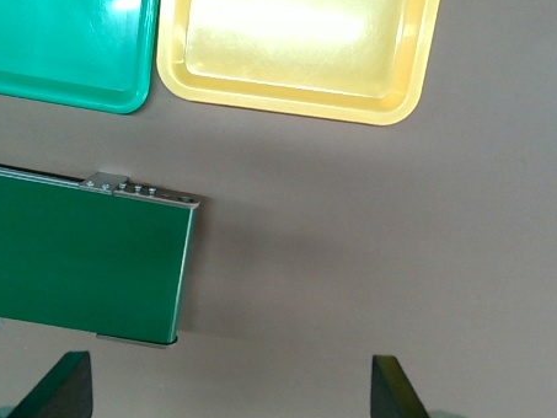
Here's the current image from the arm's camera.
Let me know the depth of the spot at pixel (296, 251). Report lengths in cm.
54.8
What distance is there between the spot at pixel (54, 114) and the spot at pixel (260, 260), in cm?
27.3
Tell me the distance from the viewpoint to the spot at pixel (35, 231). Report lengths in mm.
456
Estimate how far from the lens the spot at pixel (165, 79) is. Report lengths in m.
0.462
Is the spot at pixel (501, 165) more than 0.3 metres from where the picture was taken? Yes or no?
Yes.
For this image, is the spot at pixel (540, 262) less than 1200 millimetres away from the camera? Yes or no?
Yes.
